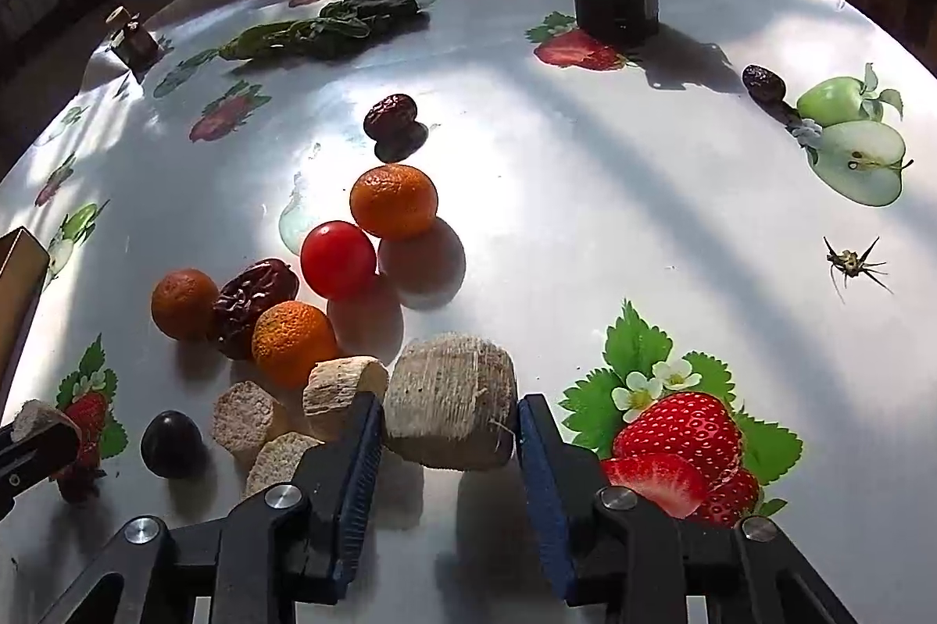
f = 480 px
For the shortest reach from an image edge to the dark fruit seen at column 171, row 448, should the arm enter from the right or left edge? left
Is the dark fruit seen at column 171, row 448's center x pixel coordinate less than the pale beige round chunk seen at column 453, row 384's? yes
